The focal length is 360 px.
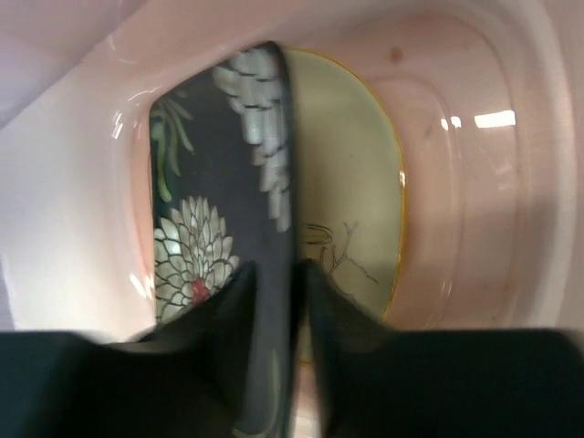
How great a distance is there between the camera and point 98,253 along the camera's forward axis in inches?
16.28

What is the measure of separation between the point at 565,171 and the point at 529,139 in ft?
0.07

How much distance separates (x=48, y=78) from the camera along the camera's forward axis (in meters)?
0.41

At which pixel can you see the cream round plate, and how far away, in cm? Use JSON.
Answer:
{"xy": [351, 210], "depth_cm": 22.5}

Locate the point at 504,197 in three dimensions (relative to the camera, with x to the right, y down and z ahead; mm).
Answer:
(103, -12, 175)

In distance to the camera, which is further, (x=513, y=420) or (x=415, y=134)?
(x=415, y=134)

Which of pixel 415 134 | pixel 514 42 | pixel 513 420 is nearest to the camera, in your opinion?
pixel 513 420

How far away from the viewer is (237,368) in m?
0.10

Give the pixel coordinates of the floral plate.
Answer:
(219, 219)

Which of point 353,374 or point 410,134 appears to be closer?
point 353,374

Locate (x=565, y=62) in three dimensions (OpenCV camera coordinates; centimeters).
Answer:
(11.9, -7.0, 15.6)

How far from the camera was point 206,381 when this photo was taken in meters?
0.07

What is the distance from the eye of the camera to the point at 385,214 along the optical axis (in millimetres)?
212

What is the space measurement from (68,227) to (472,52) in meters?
0.47

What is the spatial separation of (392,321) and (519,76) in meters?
0.14

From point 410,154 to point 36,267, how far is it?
22.07 inches

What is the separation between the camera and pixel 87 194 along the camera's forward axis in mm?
415

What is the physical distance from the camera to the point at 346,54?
0.708ft

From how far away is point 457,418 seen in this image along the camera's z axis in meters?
0.03
